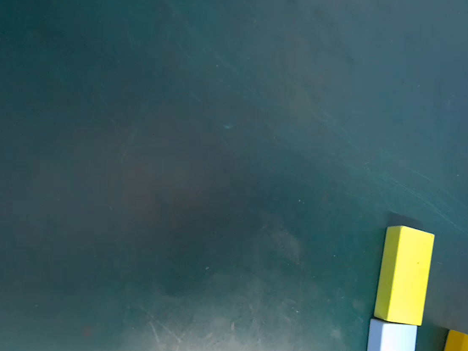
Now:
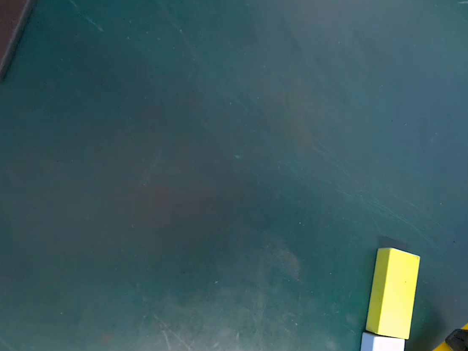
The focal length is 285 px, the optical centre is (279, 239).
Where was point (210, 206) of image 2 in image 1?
[198, 184]
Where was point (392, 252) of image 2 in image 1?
[403, 231]
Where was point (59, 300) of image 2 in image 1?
[33, 292]
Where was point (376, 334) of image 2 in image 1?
[385, 320]
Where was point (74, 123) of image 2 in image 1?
[38, 93]
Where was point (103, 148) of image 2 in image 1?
[73, 121]
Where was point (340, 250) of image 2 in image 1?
[345, 230]
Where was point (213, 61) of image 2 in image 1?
[195, 16]
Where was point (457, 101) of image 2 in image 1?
out of view
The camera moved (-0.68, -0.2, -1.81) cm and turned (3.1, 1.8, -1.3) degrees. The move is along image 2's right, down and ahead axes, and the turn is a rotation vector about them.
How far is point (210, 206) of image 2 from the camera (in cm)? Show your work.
Same point in image 1: (198, 184)
Lens distortion: small
Corrected for the turn = (198, 184) rotated by (-3.1, -1.8, 1.3) degrees = (190, 197)
Shift in x = 190 - 210 = -20 px
Pixels from centre = 190 - 279 = -89 px
Depth = (focal length * move right - pixels from centre * move ahead) / shift = (285 * (-0.68) - (-89) * (-1.81)) / (-20) = (-193.8 - 161.09) / (-20) = -354.89 / (-20) = 17.7 cm
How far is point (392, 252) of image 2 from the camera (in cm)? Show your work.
Same point in image 1: (403, 231)
Lens distortion: small
Corrected for the turn = (403, 231) rotated by (-3.1, -1.8, 1.3) degrees = (392, 249)
Shift in y = 249 - 252 = -3 px, too small to triangulate
Estimated depth ≈ 20.6 cm
